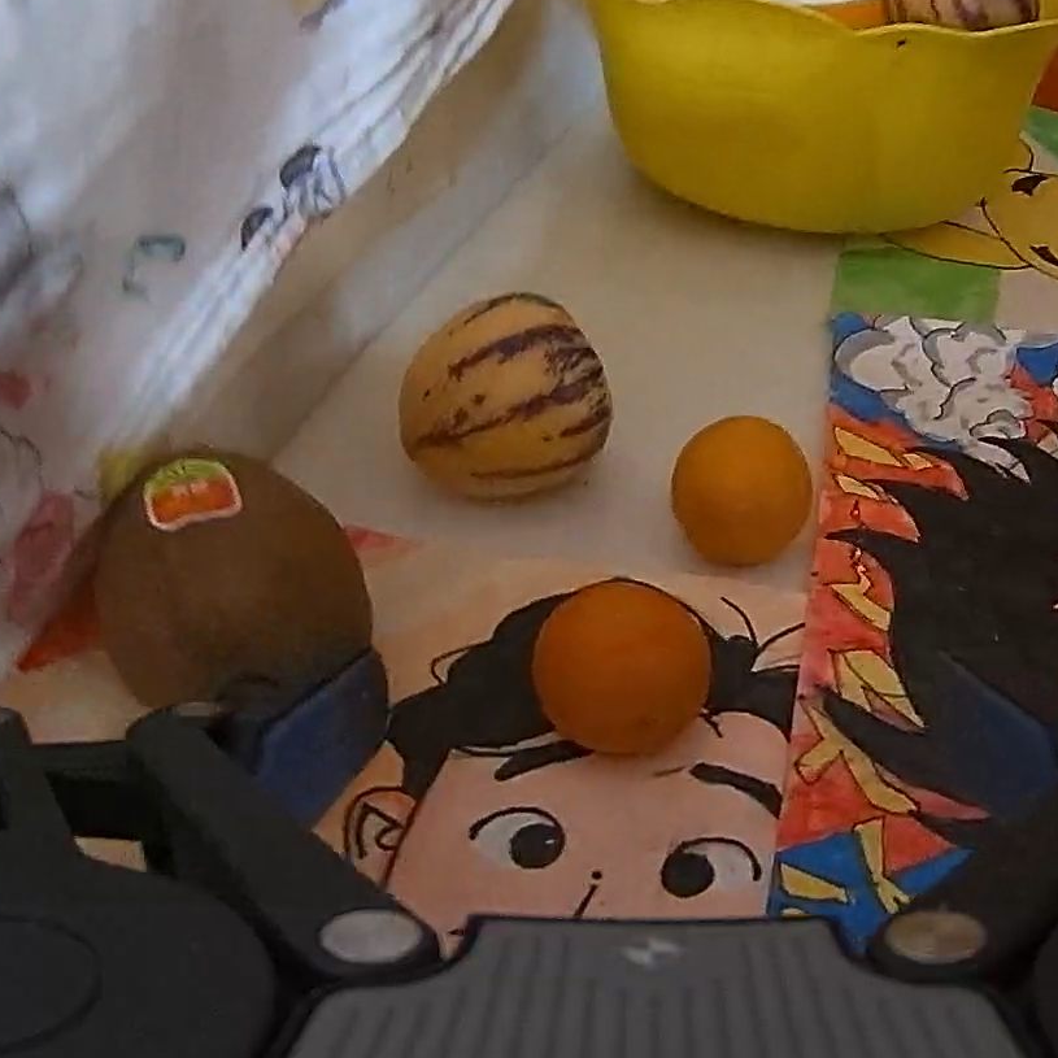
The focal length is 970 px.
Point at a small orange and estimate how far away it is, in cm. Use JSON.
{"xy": [622, 664], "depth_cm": 17.1}
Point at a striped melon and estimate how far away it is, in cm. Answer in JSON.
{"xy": [504, 393], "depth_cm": 21.4}
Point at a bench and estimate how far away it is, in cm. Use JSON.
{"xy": [710, 301], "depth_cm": 32.1}
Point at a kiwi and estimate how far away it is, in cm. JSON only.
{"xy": [230, 574], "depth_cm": 15.6}
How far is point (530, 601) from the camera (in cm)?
21.2
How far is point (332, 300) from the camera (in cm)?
27.6
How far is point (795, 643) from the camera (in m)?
0.202
